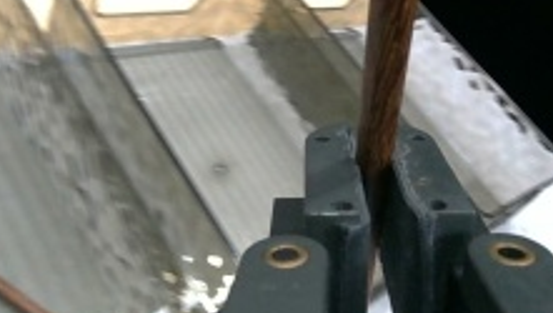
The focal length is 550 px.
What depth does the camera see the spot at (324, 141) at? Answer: 11cm
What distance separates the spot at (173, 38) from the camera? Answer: 45cm
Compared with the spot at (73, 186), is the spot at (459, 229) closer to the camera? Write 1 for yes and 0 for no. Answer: 1
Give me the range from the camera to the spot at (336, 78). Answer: 39cm
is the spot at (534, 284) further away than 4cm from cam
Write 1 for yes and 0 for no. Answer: 1
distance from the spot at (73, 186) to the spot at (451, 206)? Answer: 26cm
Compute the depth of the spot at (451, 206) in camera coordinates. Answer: 8cm
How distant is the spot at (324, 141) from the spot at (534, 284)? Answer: 6cm
